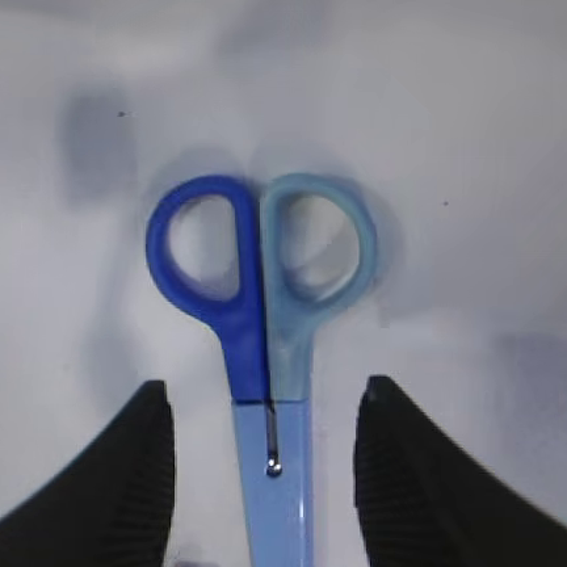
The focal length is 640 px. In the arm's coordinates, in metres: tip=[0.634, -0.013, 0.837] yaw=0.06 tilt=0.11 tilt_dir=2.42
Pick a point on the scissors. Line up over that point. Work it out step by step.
Scissors: pixel (260, 352)
Going straight down, the gripper lands at: (268, 324)
Error right in the image ≈ -0.002 m
Error up in the image ≈ -0.007 m
Image right, in the arm's axes = (cos(yaw), sin(yaw)) = (cos(0.06), sin(0.06)) = (0.998, 0.060)
Image up, in the arm's axes = (-sin(yaw), cos(yaw)) = (-0.060, 0.998)
Move = error right × image right + error up × image up = -0.002 × (0.998, 0.060) + (-0.007) × (-0.060, 0.998) = (-0.002, -0.007) m
Goal = tip + move = (0.634, -0.013) + (-0.002, -0.007) = (0.632, -0.020) m
Length of the move = √((-0.002)² + (-0.007)²) = 0.007 m
Lined up before the move (within 0.02 m)? 0.007 < 0.02, so yes
